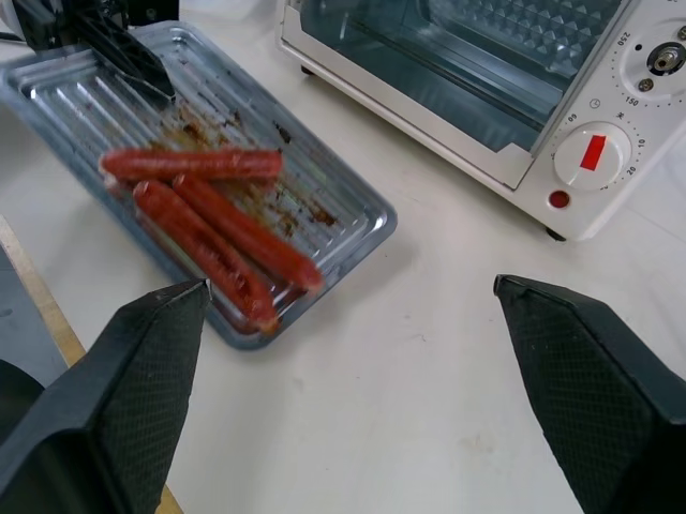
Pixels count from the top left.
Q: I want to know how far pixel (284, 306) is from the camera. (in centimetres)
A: about 23.4cm
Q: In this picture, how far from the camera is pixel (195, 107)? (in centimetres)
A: about 28.9cm
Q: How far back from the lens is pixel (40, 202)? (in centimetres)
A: about 26.9cm
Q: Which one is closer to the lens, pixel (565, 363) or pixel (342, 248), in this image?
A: pixel (565, 363)
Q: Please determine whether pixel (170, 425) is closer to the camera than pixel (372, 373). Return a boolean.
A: true
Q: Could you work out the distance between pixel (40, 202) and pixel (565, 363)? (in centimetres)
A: about 30.7cm
